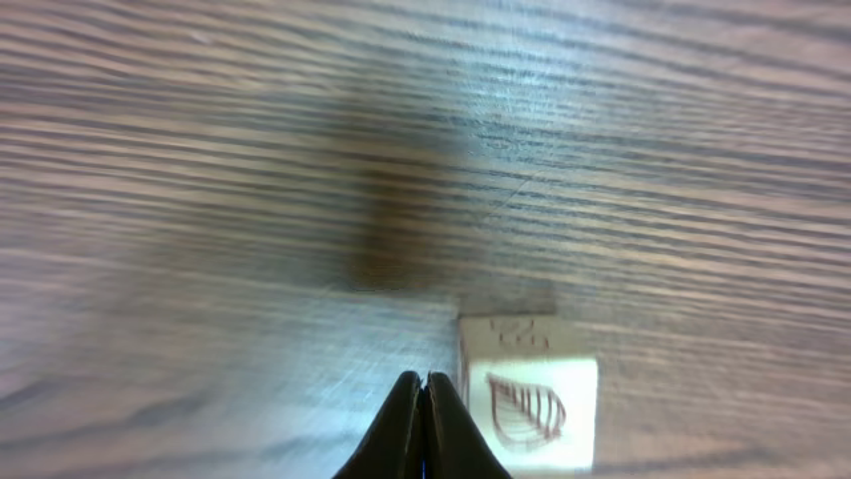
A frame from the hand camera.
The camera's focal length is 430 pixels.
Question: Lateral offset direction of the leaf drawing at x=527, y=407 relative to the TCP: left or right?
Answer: Right.

